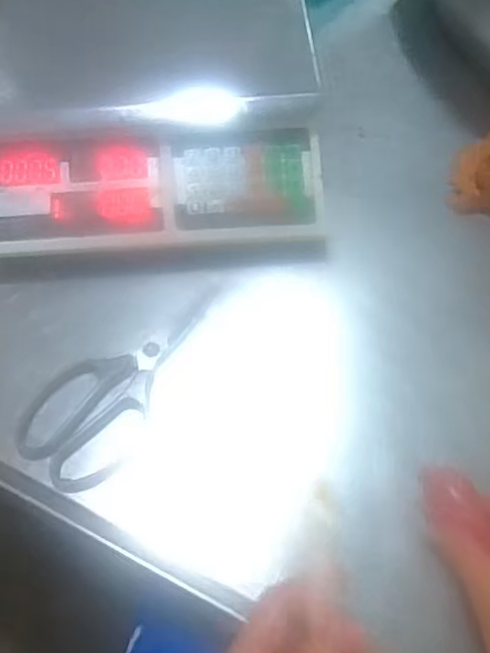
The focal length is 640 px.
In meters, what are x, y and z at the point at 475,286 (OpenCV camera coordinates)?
(0.209, -0.036, 0.579)

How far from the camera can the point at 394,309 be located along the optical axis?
585 millimetres

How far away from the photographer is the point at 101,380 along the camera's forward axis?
52.7cm

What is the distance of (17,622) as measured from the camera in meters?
1.121

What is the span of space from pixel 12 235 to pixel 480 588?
17.73 inches

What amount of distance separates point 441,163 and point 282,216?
187 millimetres

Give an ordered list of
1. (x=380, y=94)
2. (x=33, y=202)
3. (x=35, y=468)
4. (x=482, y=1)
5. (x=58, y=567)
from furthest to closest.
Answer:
(x=58, y=567) > (x=380, y=94) > (x=482, y=1) > (x=33, y=202) > (x=35, y=468)

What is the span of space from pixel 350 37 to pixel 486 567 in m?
0.591

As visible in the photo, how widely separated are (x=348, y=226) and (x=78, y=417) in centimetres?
29.5

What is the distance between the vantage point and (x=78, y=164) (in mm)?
557

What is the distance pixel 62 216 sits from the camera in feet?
1.823

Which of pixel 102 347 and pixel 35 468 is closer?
pixel 35 468

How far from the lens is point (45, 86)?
558mm

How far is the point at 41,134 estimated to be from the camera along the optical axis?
1.827 ft

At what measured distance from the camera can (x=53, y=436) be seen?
51.2cm

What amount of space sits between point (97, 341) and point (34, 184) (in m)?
0.149

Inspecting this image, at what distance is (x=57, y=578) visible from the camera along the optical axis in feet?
3.729

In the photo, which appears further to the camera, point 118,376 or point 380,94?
point 380,94

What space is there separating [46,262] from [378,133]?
0.358 m

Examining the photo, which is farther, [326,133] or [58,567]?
[58,567]

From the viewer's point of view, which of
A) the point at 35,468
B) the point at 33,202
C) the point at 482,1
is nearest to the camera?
the point at 35,468

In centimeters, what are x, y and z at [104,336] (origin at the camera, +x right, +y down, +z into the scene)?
(-12.2, 0.8, 55.8)

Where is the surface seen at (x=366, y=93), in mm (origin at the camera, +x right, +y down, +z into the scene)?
(133, -257, 688)
